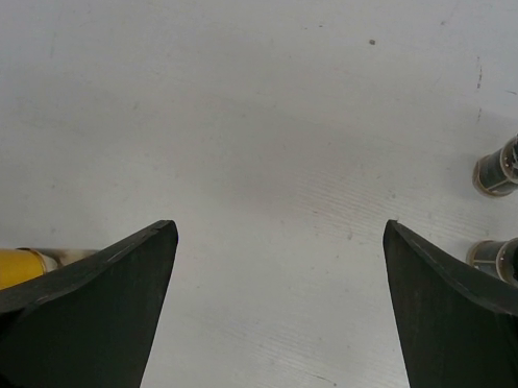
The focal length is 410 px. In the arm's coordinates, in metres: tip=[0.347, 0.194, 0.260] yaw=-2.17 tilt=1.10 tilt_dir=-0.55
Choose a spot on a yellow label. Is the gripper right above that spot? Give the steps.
Yellow label: at (10, 265)
Spot straight below the gripper: (316, 256)
Error right in the picture ≈ -0.194 m
Error up in the picture ≈ -0.012 m
Picture right, in the arm's axes = (cos(yaw), sin(yaw)) = (cos(-2.17), sin(-2.17)) = (-0.564, -0.826)
Picture up, in the arm's axes = (-sin(yaw), cos(yaw)) = (0.826, -0.564)
Move = error right * picture right + error up * picture up = -0.194 * (-0.564, -0.826) + (-0.012) * (0.826, -0.564) = (0.100, 0.167) m
Goal = tip + move = (0.347, 0.194) + (0.100, 0.167) = (0.447, 0.361) m
Length of the move = sqrt(0.100^2 + 0.167^2) = 0.195 m
Lined up (within 0.02 m)? 0.195 >= 0.02, so no
